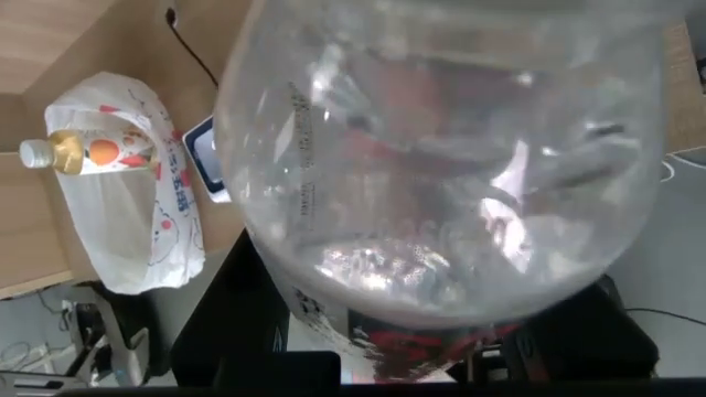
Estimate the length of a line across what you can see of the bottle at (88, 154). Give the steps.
Actual span ≈ 6.4 cm
Edges: (88, 130), (89, 173)
Span in pixels = sqrt((89 - 88)^2 + (173 - 130)^2) = 43 px
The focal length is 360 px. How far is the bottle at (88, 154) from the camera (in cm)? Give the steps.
Distance from the camera = focal length * actual span / span in pixels = 360 * 6.4 / 43 = 53.6 cm
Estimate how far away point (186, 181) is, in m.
0.556
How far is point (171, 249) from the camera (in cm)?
54.4
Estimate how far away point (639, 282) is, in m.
0.929
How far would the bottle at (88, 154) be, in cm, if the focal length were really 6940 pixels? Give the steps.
Distance from the camera = focal length * actual span / span in pixels = 6940 * 6.4 / 43 = 1032.9 cm
